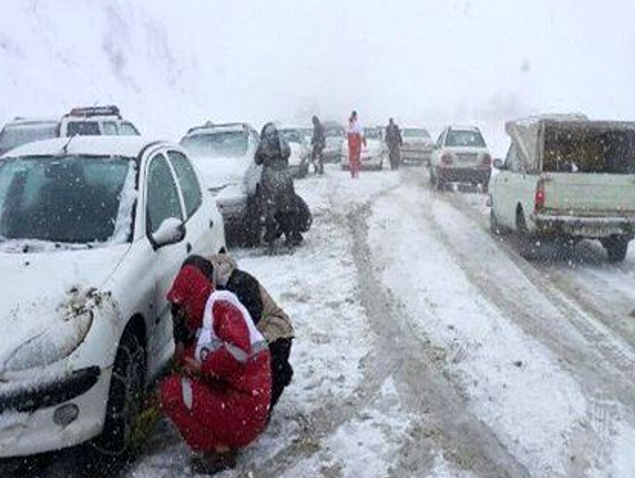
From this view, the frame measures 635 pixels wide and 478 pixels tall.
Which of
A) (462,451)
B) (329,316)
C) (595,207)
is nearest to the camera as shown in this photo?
(462,451)

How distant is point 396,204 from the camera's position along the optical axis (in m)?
16.6

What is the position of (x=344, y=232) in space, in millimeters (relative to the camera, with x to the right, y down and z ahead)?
(475, -126, 12897)

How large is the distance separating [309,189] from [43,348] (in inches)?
640

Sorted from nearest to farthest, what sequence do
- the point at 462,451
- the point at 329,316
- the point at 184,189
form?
the point at 462,451, the point at 184,189, the point at 329,316

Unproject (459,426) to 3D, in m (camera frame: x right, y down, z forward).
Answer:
(0.98, 1.30, 5.12)

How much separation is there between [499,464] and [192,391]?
75.9 inches

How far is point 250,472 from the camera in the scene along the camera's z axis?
451cm

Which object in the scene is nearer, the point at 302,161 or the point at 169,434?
the point at 169,434

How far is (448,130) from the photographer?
2060 centimetres

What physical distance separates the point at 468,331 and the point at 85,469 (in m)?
4.09

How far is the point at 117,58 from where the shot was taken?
42.0 metres

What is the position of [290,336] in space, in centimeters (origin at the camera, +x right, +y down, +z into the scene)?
(-18, 65, 495)

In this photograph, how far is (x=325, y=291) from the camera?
8.77 metres

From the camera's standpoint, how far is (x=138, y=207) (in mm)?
5187

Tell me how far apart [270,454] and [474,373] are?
214 centimetres

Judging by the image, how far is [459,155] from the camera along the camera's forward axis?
19592mm

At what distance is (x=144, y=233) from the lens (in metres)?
5.12

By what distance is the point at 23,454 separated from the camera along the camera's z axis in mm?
3912

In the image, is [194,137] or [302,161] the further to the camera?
[302,161]

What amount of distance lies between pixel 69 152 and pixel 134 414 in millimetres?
2262

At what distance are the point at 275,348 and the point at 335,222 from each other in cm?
906

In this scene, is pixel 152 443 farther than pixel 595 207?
No
